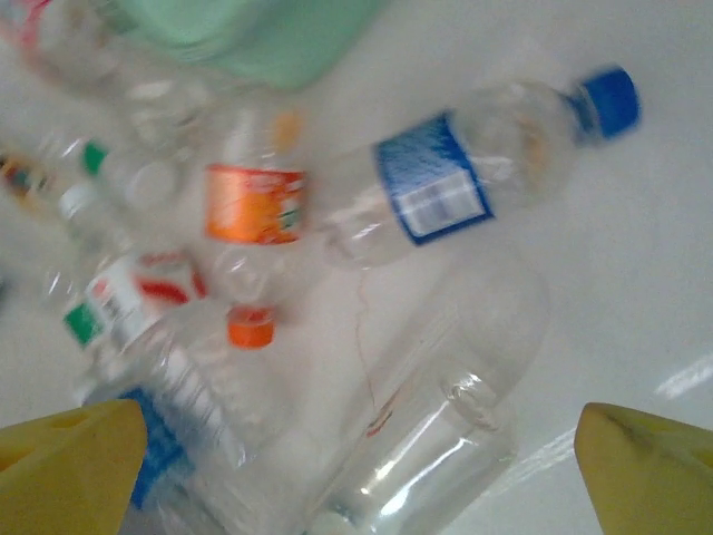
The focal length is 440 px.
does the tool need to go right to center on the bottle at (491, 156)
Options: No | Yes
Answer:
Yes
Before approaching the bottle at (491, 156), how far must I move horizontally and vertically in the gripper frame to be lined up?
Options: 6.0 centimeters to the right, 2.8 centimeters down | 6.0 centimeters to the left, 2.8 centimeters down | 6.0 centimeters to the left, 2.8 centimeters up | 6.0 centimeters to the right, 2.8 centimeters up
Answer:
6.0 centimeters to the right, 2.8 centimeters up
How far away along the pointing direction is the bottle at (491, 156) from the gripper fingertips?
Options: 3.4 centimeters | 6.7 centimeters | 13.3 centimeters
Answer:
13.3 centimeters
